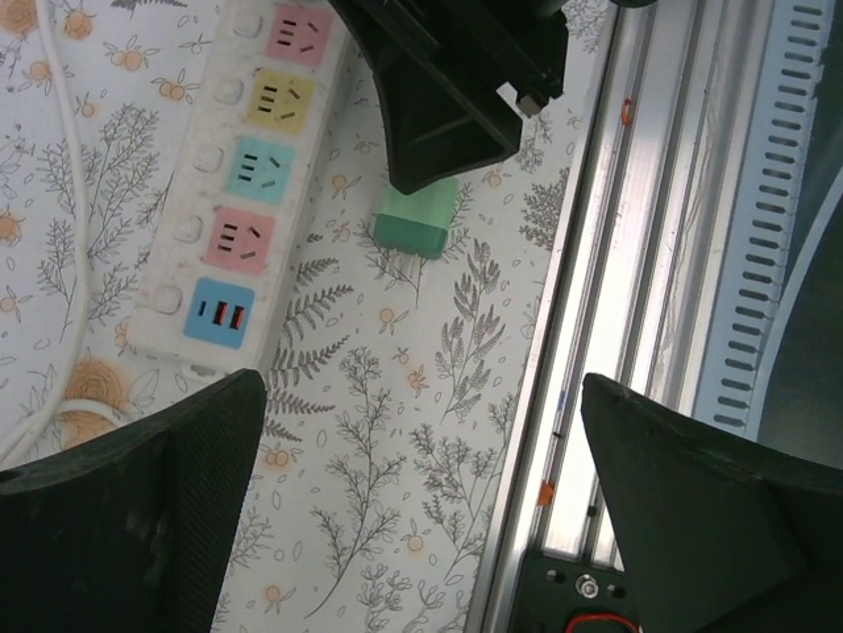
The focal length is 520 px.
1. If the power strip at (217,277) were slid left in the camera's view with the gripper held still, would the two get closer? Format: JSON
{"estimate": "no"}
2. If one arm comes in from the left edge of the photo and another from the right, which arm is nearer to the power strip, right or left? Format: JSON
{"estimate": "left"}
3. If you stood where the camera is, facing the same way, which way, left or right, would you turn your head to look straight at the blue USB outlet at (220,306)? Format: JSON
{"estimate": "left"}
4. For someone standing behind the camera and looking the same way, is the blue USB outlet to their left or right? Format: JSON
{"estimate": "left"}
